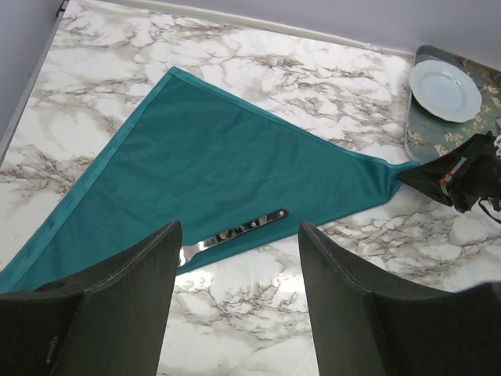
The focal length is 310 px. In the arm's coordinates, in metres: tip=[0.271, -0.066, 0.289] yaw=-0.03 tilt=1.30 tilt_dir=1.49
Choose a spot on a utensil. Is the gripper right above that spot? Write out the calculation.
Utensil: pixel (244, 228)
Spot straight below the gripper: (208, 292)
Offset right in the picture ≈ 0.044 m
Offset up in the picture ≈ 0.085 m
Picture right, in the arm's axes = (cos(yaw), sin(yaw)) = (cos(-0.03), sin(-0.03)) = (1.000, -0.030)
Picture up, in the arm's axes = (-sin(yaw), cos(yaw)) = (0.030, 1.000)
Move = offset right × picture right + offset up × picture up = 0.044 × (1.000, -0.030) + 0.085 × (0.030, 1.000) = (0.047, 0.084) m
Goal = tip + move = (0.271, -0.066) + (0.047, 0.084) = (0.318, 0.018) m
Length of the move = √(0.047² + 0.084²) = 0.096 m
Lined up (within 0.02 m)? 0.096 ≥ 0.02, so no
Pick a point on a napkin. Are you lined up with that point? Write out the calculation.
Napkin: pixel (219, 153)
Spot straight below the gripper: (208, 292)
Offset right in the picture ≈ 0.005 m
Offset up in the picture ≈ 0.205 m
Picture right, in the arm's axes = (cos(yaw), sin(yaw)) = (cos(-0.03), sin(-0.03)) = (1.000, -0.030)
Picture up, in the arm's axes = (-sin(yaw), cos(yaw)) = (0.030, 1.000)
Move = offset right × picture right + offset up × picture up = 0.005 × (1.000, -0.030) + 0.205 × (0.030, 1.000) = (0.011, 0.205) m
Goal = tip + move = (0.271, -0.066) + (0.011, 0.205) = (0.282, 0.139) m
Length of the move = √(0.011² + 0.205²) = 0.205 m
Lined up (within 0.02 m)? 0.205 ≥ 0.02, so no
